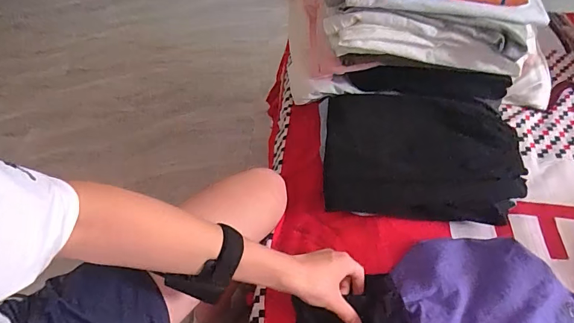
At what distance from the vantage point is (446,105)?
0.70m

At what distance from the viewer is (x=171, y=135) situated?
145.7 cm

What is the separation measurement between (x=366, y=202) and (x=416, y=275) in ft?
0.45

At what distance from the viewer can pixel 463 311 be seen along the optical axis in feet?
1.68

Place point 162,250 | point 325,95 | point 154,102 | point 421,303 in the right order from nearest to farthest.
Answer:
1. point 162,250
2. point 421,303
3. point 325,95
4. point 154,102

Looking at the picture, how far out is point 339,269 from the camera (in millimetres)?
507

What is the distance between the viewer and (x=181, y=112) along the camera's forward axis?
1.51 metres

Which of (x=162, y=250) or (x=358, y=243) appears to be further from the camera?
(x=358, y=243)

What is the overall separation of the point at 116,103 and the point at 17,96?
1.551 feet

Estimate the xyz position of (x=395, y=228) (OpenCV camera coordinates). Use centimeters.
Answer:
(17.3, 10.7, 63.6)

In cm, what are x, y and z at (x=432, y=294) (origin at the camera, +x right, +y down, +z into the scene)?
(19.3, 17.8, 53.0)

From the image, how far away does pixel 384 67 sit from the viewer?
74.3cm

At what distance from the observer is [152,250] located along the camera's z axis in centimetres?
38.8

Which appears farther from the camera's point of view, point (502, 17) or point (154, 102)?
point (154, 102)

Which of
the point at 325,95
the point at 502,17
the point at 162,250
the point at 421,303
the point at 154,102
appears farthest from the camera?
the point at 154,102

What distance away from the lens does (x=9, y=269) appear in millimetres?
264

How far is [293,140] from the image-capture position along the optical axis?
0.78 m

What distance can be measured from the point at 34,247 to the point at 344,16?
0.55 meters

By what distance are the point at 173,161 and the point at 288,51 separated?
2.000 ft

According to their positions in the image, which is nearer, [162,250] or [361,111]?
[162,250]

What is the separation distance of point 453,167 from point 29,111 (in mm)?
1666

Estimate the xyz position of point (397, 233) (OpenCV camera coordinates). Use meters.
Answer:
(0.177, 0.115, 0.635)

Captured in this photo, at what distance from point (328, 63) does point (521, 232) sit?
1.433ft
